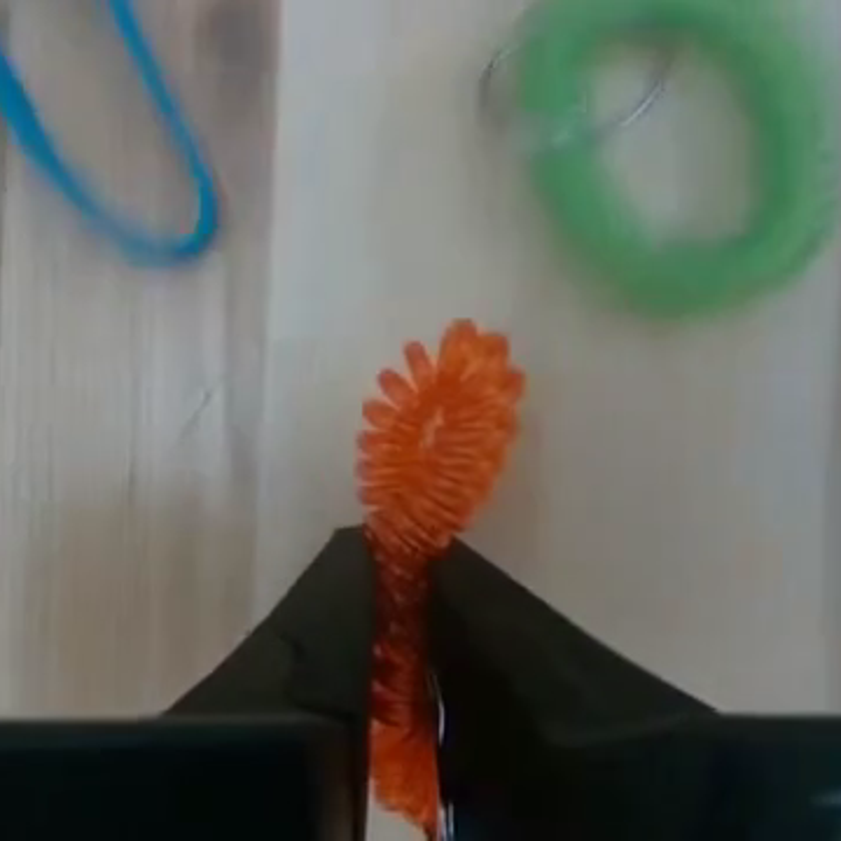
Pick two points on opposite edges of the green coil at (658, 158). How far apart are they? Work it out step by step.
True span: about 4.5 cm
Endpoints: (531, 158), (835, 158)
Span in pixels = 835 - 531 = 304 px
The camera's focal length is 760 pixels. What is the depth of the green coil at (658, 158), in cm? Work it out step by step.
Depth = focal length * true span / span in pixels = 760 * 4.5 / 304 = 11.2 cm
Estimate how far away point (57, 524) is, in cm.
11.9
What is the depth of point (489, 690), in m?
0.068
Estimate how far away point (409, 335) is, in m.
0.116
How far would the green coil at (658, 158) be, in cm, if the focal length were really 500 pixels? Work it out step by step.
Depth = focal length * true span / span in pixels = 500 * 4.5 / 304 = 7.4 cm
